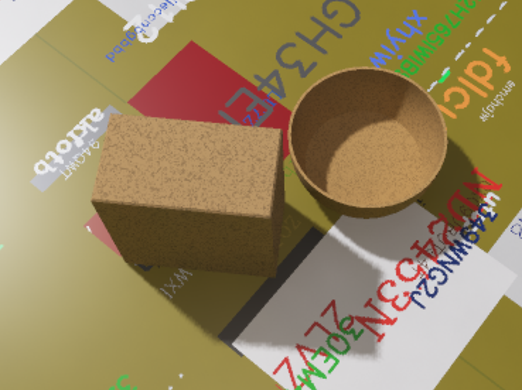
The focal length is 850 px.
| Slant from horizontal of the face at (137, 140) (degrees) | 0 deg |
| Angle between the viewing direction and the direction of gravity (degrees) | 24 deg |
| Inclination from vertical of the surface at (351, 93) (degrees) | 17 deg |
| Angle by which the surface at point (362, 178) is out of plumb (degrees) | 90 deg |
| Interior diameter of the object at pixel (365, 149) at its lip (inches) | 2.7 inches |
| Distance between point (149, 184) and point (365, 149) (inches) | 4.9 inches |
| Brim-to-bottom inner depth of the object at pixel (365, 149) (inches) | 1.1 inches |
